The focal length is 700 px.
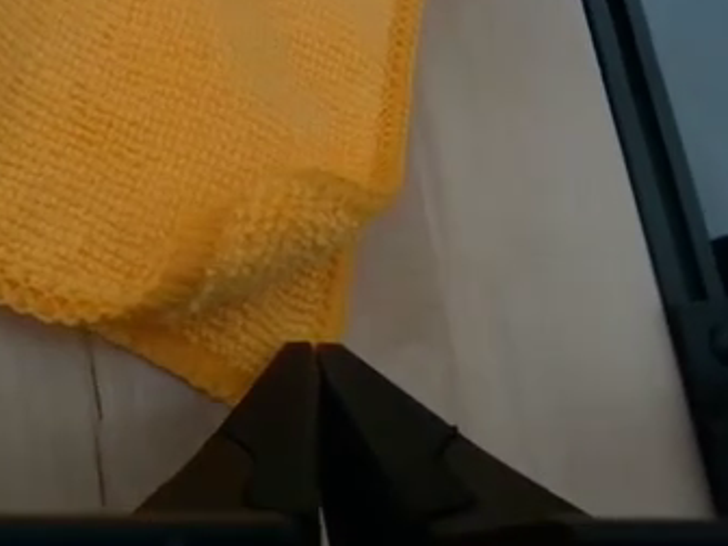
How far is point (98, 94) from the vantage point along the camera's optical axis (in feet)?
0.34

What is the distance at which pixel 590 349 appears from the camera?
0.475 feet

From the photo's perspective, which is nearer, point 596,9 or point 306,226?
point 306,226

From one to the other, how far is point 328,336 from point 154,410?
3.0 centimetres

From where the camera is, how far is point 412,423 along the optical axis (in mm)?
78

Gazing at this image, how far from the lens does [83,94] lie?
103 mm

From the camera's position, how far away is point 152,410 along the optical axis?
0.10 m

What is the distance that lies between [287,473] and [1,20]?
0.08 meters

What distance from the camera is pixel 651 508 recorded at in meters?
0.14

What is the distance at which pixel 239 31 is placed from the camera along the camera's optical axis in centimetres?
11.9

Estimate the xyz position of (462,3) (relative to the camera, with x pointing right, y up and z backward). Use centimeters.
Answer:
(2.0, 5.7, -15.2)

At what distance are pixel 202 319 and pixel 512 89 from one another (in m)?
0.09

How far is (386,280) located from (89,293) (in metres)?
0.05

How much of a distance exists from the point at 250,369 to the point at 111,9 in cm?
6.2

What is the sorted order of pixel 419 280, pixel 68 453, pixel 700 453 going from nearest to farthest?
pixel 68 453, pixel 419 280, pixel 700 453

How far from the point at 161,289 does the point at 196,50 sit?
1.66 inches

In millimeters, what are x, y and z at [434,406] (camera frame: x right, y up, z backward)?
(12, -23, -124)

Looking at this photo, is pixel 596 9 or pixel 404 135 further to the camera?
pixel 596 9

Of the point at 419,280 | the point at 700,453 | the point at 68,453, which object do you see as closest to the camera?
the point at 68,453

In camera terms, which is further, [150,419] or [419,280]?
[419,280]

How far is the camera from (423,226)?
5.20 inches

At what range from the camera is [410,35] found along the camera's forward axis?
137 mm

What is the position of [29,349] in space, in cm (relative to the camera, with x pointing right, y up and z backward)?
(-4.6, -1.1, -9.2)
